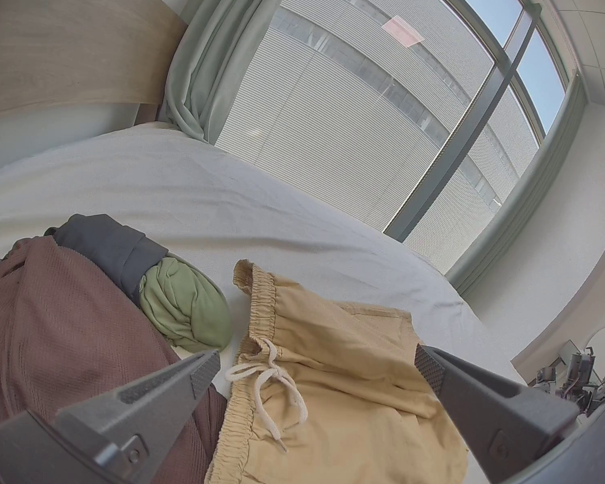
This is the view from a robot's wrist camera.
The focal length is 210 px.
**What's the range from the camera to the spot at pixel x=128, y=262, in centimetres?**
19.6 centimetres

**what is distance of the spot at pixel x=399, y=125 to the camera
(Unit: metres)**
1.110 metres

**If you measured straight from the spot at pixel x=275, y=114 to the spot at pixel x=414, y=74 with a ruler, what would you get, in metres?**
0.877 metres

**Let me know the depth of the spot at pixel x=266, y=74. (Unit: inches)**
35.0 inches

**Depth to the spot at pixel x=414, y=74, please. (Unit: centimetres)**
94.8 centimetres

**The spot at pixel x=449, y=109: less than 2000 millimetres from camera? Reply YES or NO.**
YES

